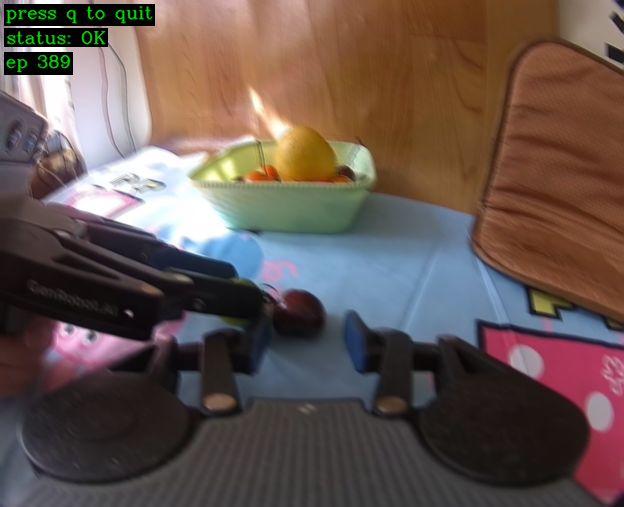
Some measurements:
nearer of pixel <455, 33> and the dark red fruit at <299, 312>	the dark red fruit at <299, 312>
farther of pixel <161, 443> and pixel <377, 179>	pixel <377, 179>
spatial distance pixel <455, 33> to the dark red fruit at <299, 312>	324 mm
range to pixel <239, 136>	473 mm
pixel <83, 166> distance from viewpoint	586 mm
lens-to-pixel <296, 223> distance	253 mm
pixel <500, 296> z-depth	179 mm
